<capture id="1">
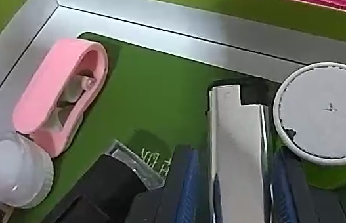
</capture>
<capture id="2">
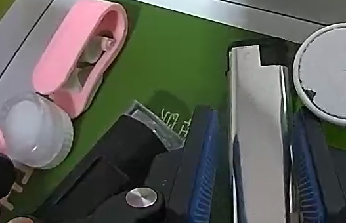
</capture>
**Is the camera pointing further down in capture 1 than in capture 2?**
no

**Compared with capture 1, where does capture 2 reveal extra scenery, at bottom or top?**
bottom

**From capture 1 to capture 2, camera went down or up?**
down

